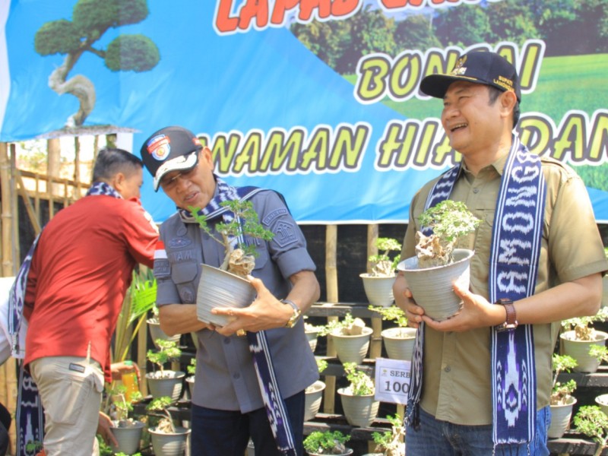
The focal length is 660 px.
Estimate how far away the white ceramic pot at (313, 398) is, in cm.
381.6
